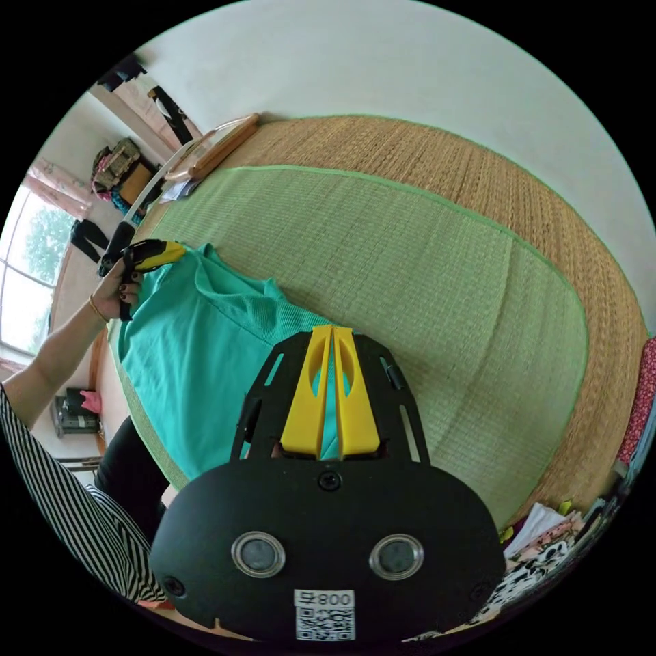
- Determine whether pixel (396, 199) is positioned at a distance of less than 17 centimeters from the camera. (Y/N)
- N
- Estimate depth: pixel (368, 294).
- around 25.8 centimeters
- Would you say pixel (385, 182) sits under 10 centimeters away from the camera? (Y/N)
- N
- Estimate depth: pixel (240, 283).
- around 30.4 centimeters
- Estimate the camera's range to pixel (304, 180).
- around 33.3 centimeters
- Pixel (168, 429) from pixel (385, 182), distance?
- around 67.2 centimeters
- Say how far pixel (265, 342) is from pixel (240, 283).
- around 12.3 centimeters
